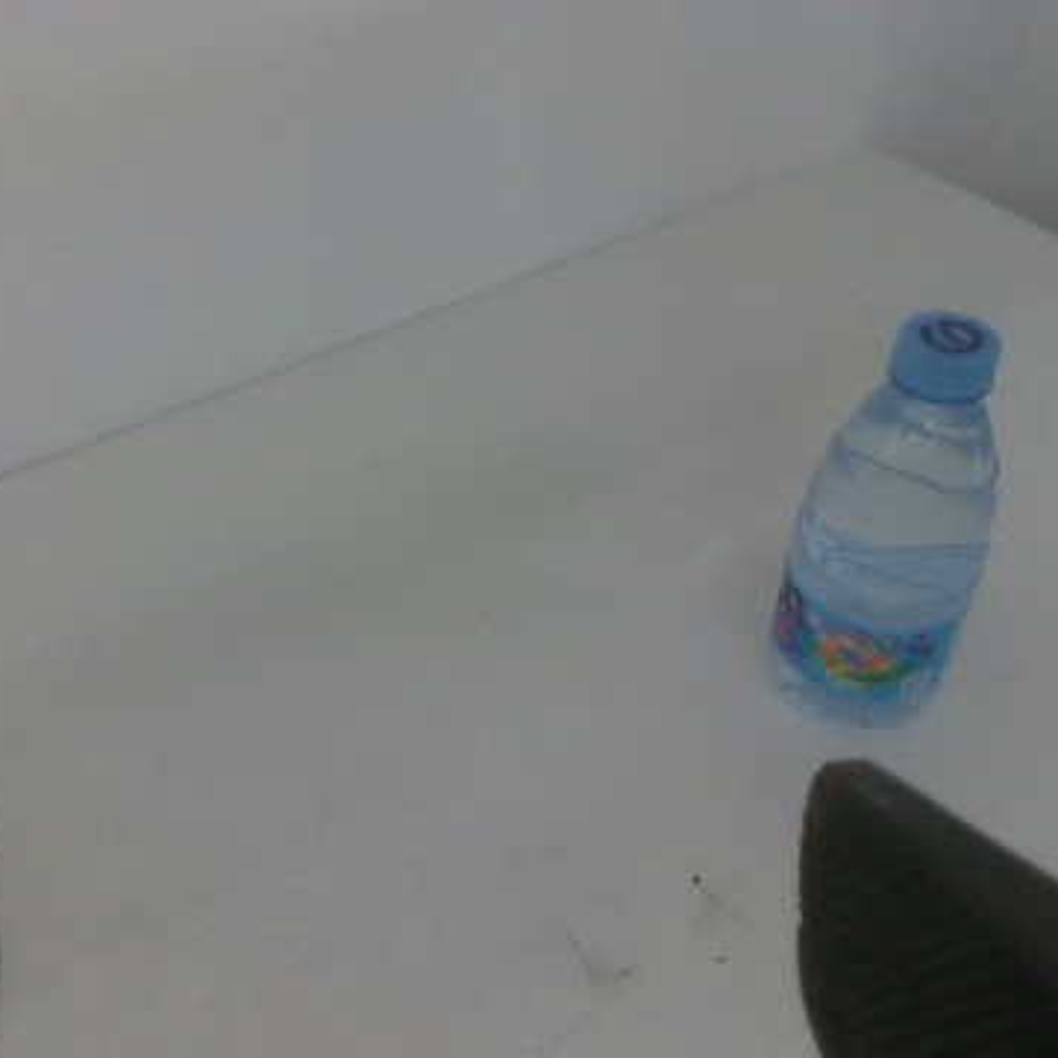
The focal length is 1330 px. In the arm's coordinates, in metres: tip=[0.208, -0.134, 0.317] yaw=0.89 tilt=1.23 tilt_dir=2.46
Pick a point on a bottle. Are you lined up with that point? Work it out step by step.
Bottle: at (894, 530)
Spot straight below the gripper: below the picture
Error right in the picture ≈ 0.172 m
Error up in the picture ≈ 0.260 m
Picture right, in the arm's axes = (cos(yaw), sin(yaw)) = (cos(0.89), sin(0.89)) = (0.629, 0.777)
Picture up, in the arm's axes = (-sin(yaw), cos(yaw)) = (-0.777, 0.629)
Move = error right × picture right + error up × picture up = 0.172 × (0.629, 0.777) + 0.260 × (-0.777, 0.629) = (-0.094, 0.297) m
Goal = tip + move = (0.208, -0.134) + (-0.094, 0.297) = (0.114, 0.163) m
Length of the move = √((-0.094)² + 0.297²) = 0.312 m
Lined up (within 0.02 m)? 0.312 ≥ 0.02, so no
